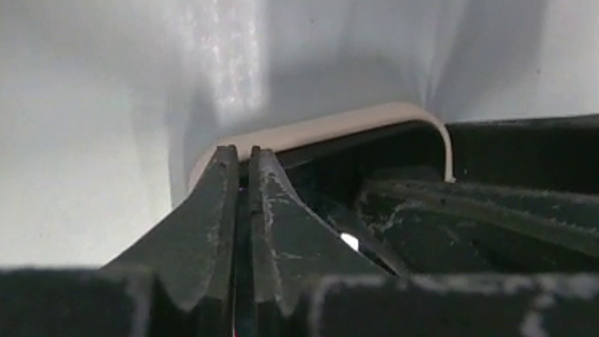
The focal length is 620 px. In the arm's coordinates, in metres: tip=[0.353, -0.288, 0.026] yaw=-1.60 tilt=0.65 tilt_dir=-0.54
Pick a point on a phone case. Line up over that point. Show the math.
Phone case: at (331, 127)
Where the gripper would land: (225, 136)
Offset right in the picture ~ 0.029 m
Offset up in the picture ~ 0.000 m
Picture right, in the arm's axes = (cos(yaw), sin(yaw)) = (cos(-1.60), sin(-1.60)) = (-0.029, -1.000)
Picture up, in the arm's axes = (-sin(yaw), cos(yaw)) = (1.000, -0.029)
Move = offset right * picture right + offset up * picture up = 0.029 * (-0.029, -1.000) + 0.000 * (1.000, -0.029) = (-0.001, -0.029) m
Target = tip + move = (0.353, -0.288) + (-0.001, -0.029) = (0.352, -0.317) m
Length of the move = sqrt((-0.001)**2 + (-0.029)**2) = 0.029 m
Already lined up (within 0.02 m)? 0.029 >= 0.02, so no
